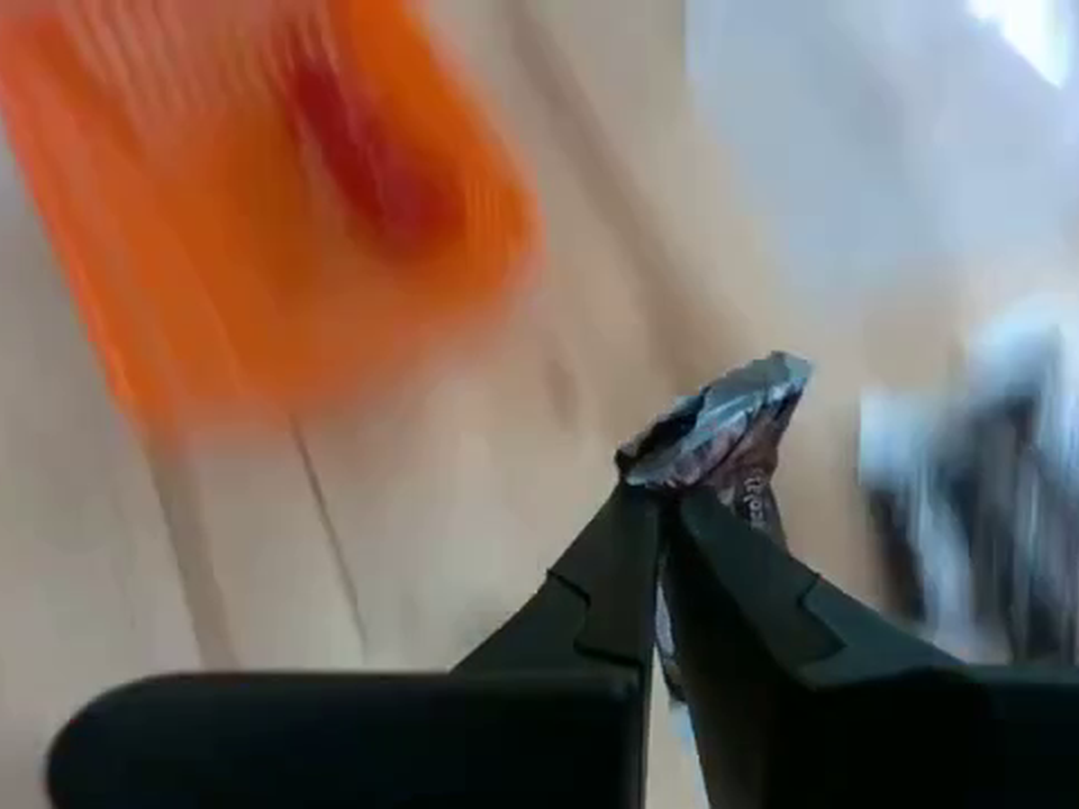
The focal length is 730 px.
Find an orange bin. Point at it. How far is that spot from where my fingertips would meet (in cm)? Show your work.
Where the fingertips would meet: at (676, 527), depth ≈ 10.9 cm
Orange bin: at (282, 198), depth ≈ 25.4 cm
Forward = object depth − fingertip depth = 25.4 − 10.9 = 14.5 cm
Right of the fingertips ≈ -12.3 cm
Down from the fingertips ≈ -8.9 cm
Distance = √(forward² + right² + down²) = √(14.5² + (-12.3)² + (-8.9)²) = 21.0 cm
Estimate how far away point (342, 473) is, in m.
0.229
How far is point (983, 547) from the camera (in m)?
0.222
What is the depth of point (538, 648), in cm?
6.1
